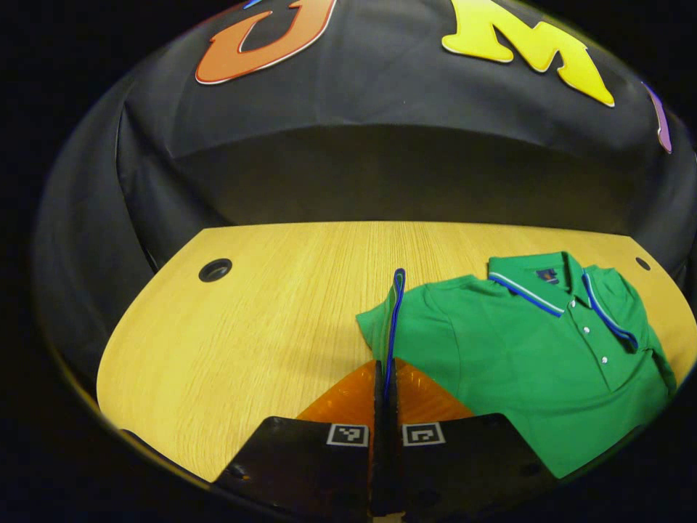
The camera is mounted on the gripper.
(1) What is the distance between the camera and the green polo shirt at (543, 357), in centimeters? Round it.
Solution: 13 centimeters
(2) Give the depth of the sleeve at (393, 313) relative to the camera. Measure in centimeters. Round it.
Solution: 20 centimeters
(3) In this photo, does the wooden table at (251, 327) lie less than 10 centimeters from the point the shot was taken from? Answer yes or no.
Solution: no
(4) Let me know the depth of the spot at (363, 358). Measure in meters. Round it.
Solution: 0.18 meters
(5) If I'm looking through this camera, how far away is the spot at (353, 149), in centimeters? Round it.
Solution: 28 centimeters
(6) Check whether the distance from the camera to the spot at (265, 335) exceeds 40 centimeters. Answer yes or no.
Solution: no
